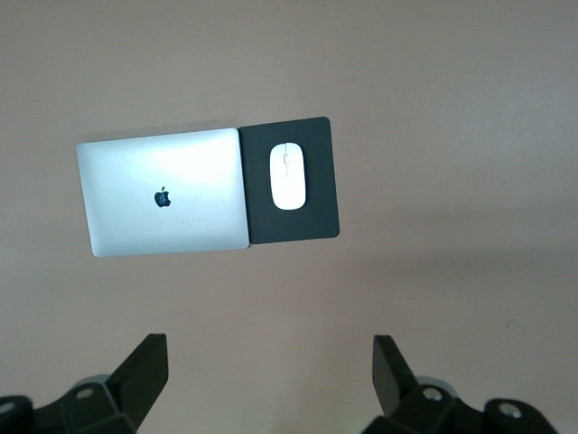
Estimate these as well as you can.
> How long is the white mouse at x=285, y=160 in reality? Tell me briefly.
That's around 0.113 m.
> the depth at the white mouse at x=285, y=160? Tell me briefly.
It's about 0.596 m away.
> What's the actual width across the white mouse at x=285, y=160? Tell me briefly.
0.059 m
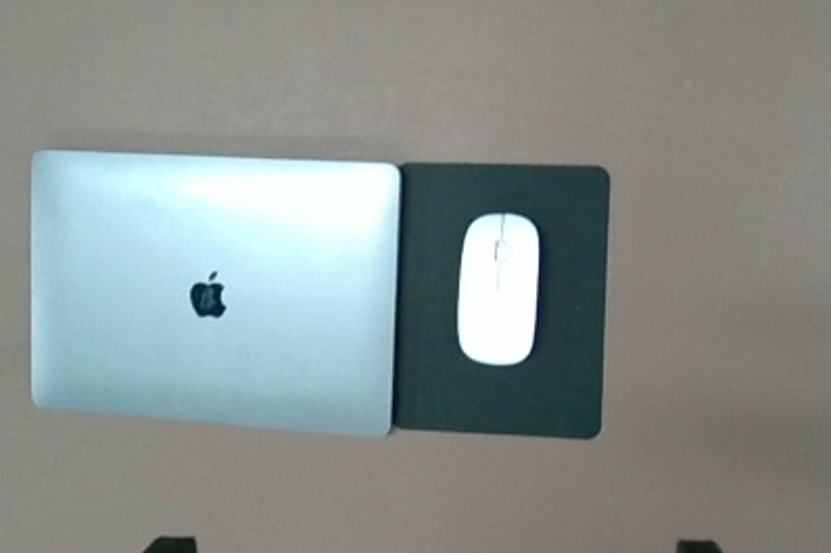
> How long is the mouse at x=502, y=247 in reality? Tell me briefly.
That's around 0.114 m.
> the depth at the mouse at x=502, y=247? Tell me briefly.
It's about 0.605 m away.
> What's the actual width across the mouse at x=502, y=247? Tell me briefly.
0.060 m
